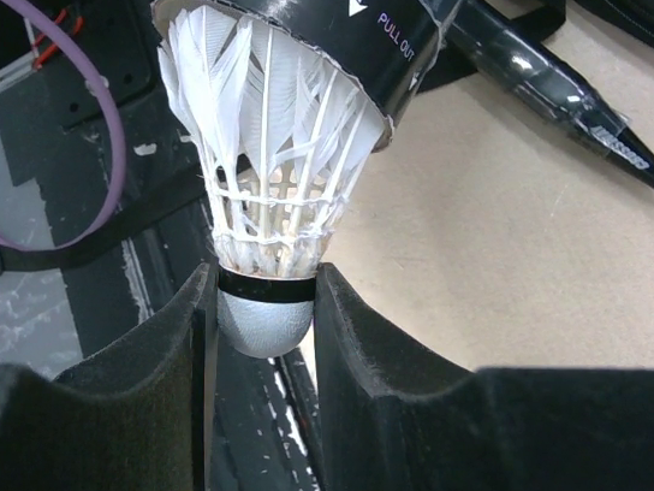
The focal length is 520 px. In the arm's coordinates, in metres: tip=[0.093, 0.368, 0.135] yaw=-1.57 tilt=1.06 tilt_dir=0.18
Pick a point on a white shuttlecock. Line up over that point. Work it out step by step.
White shuttlecock: pixel (268, 107)
Spot straight below the gripper: (267, 272)
Error right in the image ≈ 0.014 m
Error up in the image ≈ 0.034 m
Image right, in the arm's axes = (cos(yaw), sin(yaw)) = (cos(-1.57), sin(-1.57)) = (0.001, -1.000)
Image up, in the arm's axes = (-sin(yaw), cos(yaw)) = (1.000, 0.001)
Move = error right × image right + error up × image up = 0.014 × (0.001, -1.000) + 0.034 × (1.000, 0.001) = (0.034, -0.014) m
Target = tip + move = (0.093, 0.368) + (0.034, -0.014) = (0.127, 0.354) m
Length of the move = √(0.034² + (-0.014)²) = 0.037 m
Lined up before moving (within 0.02 m)? 0.037 ≥ 0.02, so no
